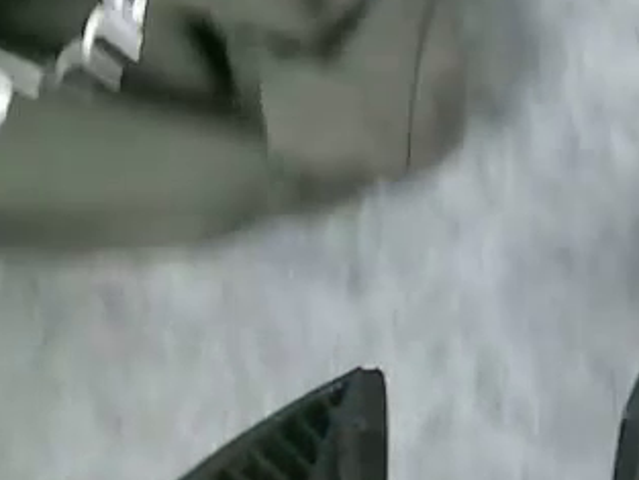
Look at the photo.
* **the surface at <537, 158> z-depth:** 20.5 centimetres
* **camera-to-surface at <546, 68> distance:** 20.4 centimetres
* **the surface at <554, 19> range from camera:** 20.3 centimetres
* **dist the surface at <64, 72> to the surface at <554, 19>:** 10.8 centimetres
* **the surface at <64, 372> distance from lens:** 21.4 centimetres
